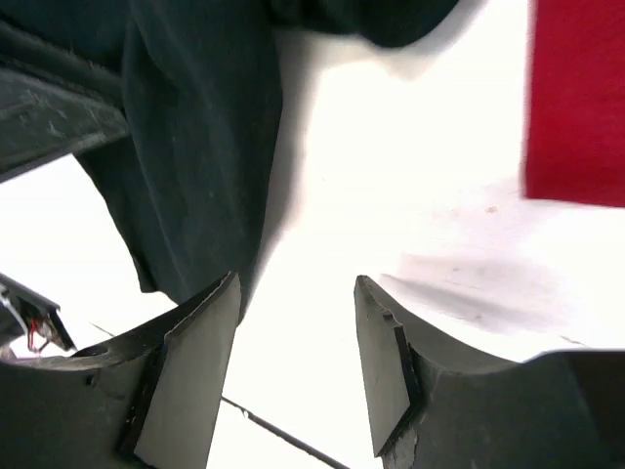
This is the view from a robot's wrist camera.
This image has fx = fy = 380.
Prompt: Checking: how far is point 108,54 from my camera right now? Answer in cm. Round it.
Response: 18

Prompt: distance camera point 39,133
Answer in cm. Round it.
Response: 16

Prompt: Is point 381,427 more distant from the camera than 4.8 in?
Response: no

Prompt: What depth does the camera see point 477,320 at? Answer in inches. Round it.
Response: 6

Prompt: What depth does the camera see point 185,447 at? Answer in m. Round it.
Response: 0.09

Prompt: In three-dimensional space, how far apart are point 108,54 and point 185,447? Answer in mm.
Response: 174

